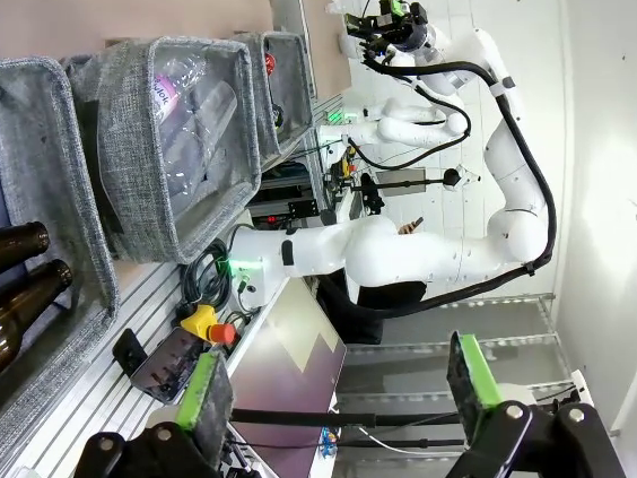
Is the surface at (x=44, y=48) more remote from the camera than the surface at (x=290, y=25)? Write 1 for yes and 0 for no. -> 0
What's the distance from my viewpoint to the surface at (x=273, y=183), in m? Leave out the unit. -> 2.32
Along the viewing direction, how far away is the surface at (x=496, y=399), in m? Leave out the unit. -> 0.10
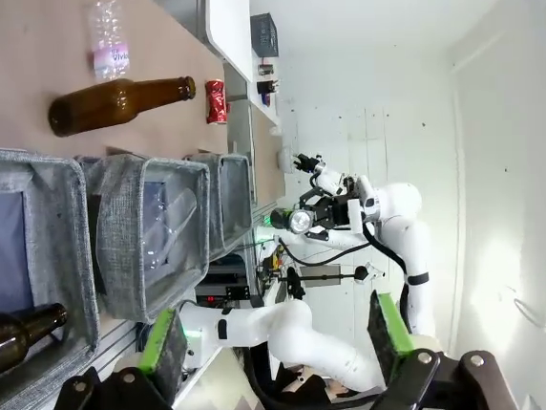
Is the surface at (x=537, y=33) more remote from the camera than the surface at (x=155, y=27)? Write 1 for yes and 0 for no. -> 1
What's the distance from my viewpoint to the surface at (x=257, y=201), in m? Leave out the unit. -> 1.96
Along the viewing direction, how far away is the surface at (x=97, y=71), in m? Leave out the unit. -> 0.44
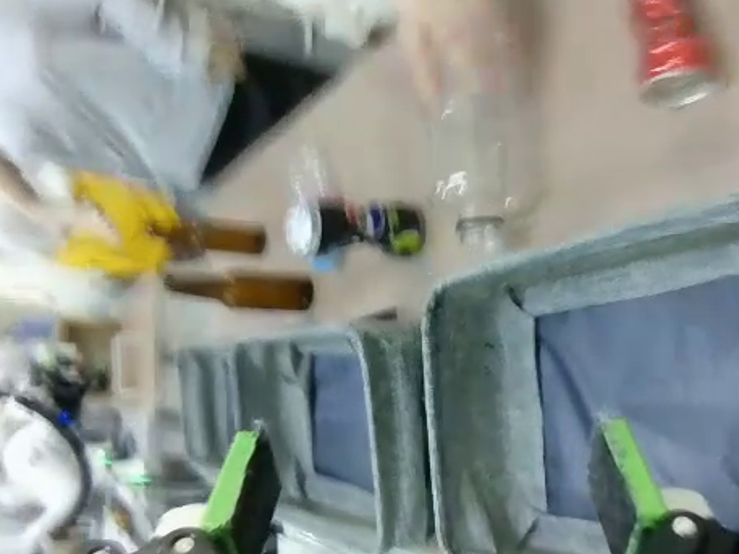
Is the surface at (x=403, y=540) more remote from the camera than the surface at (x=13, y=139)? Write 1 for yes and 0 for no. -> 0
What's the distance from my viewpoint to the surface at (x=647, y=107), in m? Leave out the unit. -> 0.38
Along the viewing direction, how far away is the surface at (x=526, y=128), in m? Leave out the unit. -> 0.48
